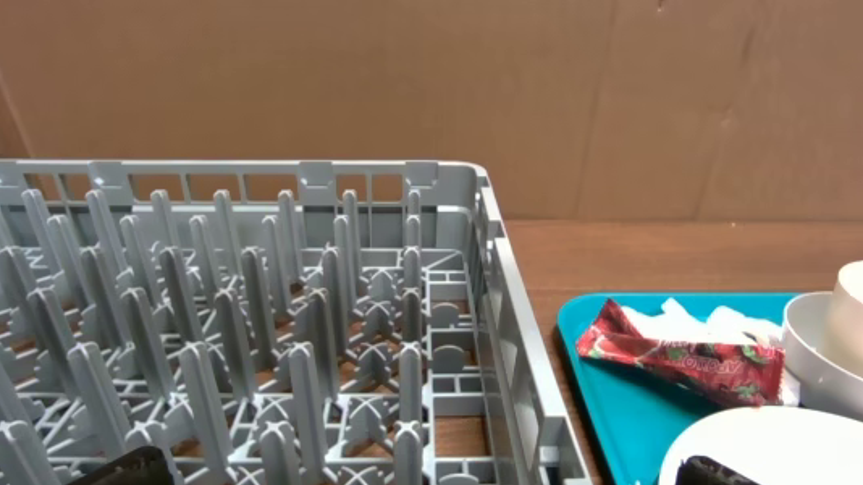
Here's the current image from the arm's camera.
1. The red snack wrapper at pixel column 731, row 371 gets reached by a sideways scan starting at the image centre if the scan goes which way, left or right? Format: JSON
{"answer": "right"}
2. Would pulling the grey-white bowl at pixel column 837, row 393 to the left bring it closer to the centre of the photo? Format: JSON
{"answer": "yes"}
